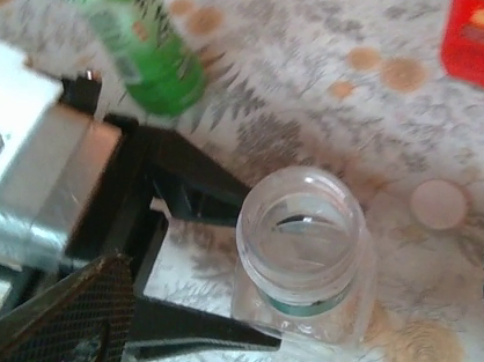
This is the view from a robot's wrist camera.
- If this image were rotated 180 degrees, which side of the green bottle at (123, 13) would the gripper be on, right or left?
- Left.
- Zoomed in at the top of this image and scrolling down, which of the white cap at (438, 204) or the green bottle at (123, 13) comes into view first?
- The green bottle.
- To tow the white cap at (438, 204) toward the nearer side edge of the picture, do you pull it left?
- No.
